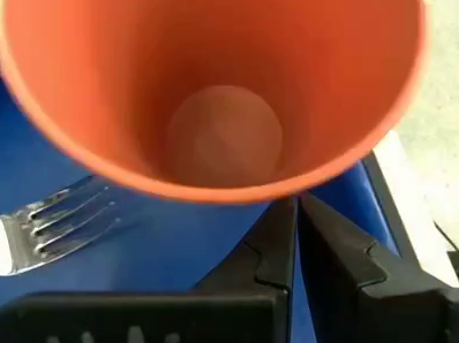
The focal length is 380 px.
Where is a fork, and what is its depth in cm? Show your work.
Position in the image: (30, 237)
Edges: (1, 215), (25, 271)
Size in the image = √((25 − 1)² + (271 − 215)²) = 61 px
Actual size ≈ 2.6 cm
Distance = focal length × actual size ÷ size in the image = 380 × 2.6 ÷ 61 = 16.2 cm
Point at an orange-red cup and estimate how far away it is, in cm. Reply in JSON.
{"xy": [209, 62], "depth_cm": 14.1}
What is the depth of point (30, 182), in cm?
16.2
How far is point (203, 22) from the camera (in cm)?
12.1
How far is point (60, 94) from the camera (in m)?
0.07
